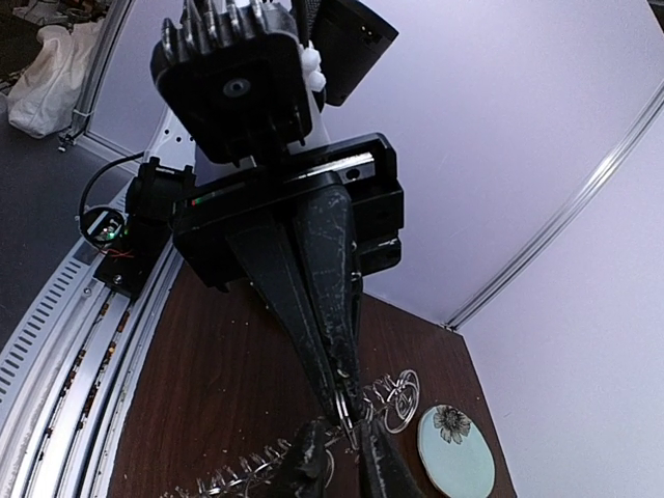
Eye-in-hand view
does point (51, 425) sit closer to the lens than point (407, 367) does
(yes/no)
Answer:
yes
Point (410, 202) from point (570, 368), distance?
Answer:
approx. 19.2 inches
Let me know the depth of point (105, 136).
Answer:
approx. 22.2 inches
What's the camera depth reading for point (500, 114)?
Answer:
approx. 23.8 inches
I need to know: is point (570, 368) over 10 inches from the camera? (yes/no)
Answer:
yes
